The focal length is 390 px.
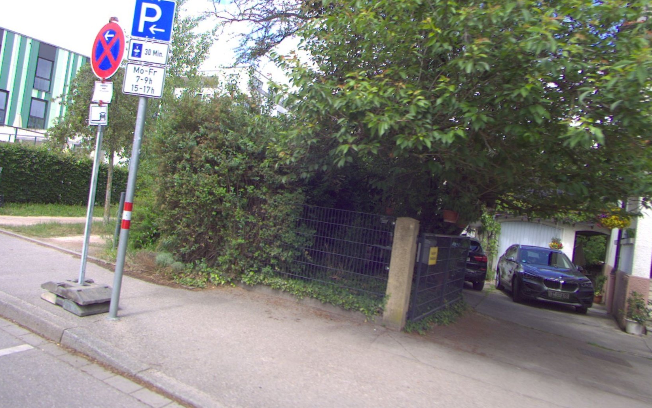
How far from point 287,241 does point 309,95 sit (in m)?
2.56

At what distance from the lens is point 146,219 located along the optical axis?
7437 mm

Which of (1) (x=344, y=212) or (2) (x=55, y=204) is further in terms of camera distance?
(2) (x=55, y=204)

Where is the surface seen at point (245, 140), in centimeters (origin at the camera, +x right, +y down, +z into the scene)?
(-120, -91, 580)

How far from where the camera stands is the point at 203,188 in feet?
19.1

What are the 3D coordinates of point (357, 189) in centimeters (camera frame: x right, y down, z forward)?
(82, -39, 1043)

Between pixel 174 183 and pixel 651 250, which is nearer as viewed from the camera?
pixel 174 183

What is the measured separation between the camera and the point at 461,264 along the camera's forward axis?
7.40 metres

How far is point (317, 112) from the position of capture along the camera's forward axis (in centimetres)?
414

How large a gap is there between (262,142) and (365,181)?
22.2ft

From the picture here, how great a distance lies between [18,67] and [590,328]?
40116 mm

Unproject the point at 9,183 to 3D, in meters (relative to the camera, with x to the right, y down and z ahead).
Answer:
(-9.63, -0.59, 11.73)

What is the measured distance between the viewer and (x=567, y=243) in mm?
15321

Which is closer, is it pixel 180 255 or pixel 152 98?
pixel 152 98

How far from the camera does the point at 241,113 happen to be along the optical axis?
591 cm

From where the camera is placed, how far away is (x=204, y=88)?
19.4ft

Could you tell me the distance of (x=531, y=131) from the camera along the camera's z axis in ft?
11.7

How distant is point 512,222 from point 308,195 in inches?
473

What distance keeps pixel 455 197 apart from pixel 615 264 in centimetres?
999

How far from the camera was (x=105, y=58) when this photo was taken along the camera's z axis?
4.13m

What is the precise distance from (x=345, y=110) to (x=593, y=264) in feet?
72.6

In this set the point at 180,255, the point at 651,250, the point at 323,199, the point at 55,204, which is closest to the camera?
the point at 180,255

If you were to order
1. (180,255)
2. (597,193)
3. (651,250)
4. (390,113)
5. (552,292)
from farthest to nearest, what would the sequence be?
1. (552,292)
2. (651,250)
3. (180,255)
4. (597,193)
5. (390,113)
